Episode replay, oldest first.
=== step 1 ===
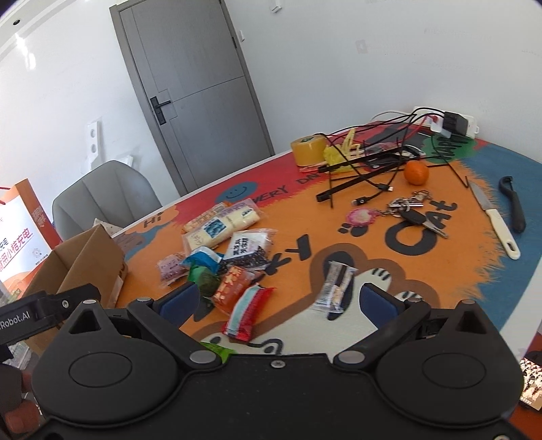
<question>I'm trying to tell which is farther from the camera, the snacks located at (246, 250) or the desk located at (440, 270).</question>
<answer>That would be the snacks.</answer>
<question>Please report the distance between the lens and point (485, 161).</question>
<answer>It's 13.9 in away.</answer>
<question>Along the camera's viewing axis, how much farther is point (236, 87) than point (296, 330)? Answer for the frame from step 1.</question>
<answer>Looks like 60.3 in.</answer>
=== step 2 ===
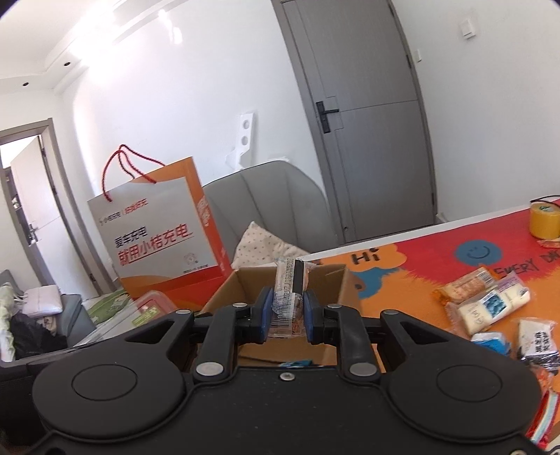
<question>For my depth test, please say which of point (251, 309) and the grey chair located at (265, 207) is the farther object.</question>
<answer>The grey chair located at (265, 207).</answer>
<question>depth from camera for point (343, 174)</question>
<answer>It's 71.7 in away.</answer>
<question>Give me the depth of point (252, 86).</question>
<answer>Around 64.3 in.</answer>
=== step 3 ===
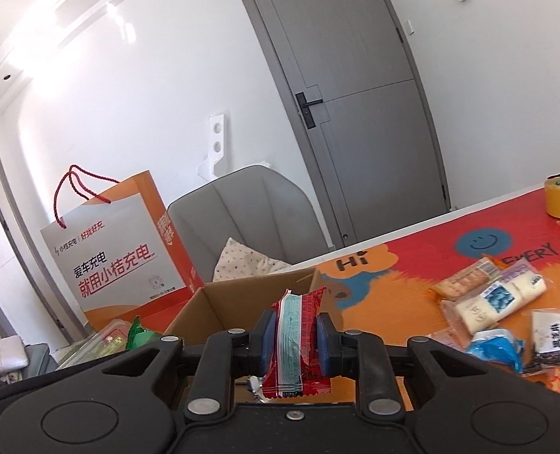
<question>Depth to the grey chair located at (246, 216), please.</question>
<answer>I'd estimate 38.5 in.</answer>
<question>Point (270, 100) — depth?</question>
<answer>Close to 68.6 in.</answer>
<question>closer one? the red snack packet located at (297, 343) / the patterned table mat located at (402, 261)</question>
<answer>It's the red snack packet.</answer>
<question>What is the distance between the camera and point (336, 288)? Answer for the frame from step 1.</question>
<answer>Looks like 8.8 in.</answer>
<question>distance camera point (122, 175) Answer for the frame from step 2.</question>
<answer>The depth is 77.9 in.</answer>
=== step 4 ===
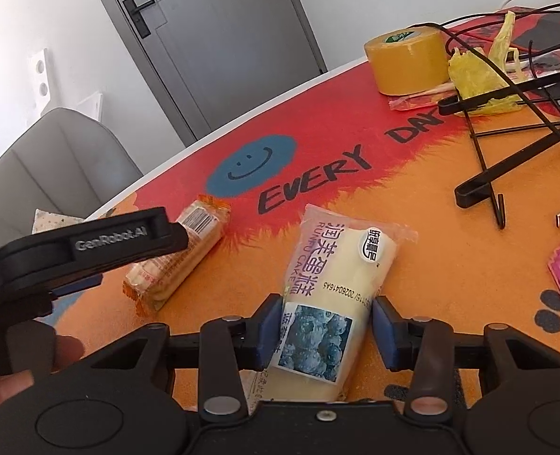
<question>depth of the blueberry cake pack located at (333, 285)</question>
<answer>It's about 5.0 in away.</answer>
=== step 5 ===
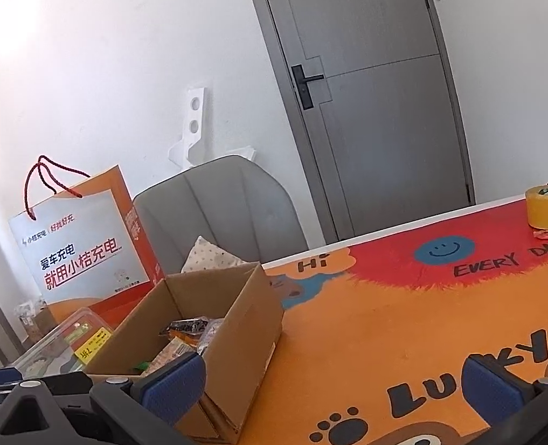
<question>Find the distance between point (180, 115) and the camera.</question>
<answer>That's 79.2 in.</answer>
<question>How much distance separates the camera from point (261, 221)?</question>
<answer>Roughly 45.1 in.</answer>
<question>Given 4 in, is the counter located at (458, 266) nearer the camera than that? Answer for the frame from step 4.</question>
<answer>nope</answer>
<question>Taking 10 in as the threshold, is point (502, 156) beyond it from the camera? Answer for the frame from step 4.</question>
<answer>nope</answer>
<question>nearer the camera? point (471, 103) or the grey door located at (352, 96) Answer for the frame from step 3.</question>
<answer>The closer one is point (471, 103).</answer>
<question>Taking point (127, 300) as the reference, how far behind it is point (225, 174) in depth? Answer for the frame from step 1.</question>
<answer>Around 67.0 in deeper.</answer>
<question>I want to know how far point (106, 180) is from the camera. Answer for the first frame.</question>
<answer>34.5 in.</answer>
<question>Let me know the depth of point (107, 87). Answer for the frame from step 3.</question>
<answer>That's 68.5 in.</answer>
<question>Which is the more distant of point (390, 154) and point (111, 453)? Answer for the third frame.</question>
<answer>Point (390, 154), I'd say.</answer>
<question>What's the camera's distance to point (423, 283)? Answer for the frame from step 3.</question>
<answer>Maybe 14.4 in.</answer>
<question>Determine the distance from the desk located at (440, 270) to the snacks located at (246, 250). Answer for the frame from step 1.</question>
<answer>About 8.6 in apart.</answer>
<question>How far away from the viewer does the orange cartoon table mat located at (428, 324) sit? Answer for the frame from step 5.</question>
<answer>The camera is 16.3 in from the orange cartoon table mat located at (428, 324).</answer>
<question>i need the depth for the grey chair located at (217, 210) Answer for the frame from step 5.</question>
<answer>Roughly 45.1 in.</answer>
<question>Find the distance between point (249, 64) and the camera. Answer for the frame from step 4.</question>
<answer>It's roughly 65.6 in from the lens.</answer>
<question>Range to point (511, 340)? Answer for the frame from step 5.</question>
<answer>13.3 in from the camera.</answer>
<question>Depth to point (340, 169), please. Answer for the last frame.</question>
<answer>That's 80.6 in.</answer>
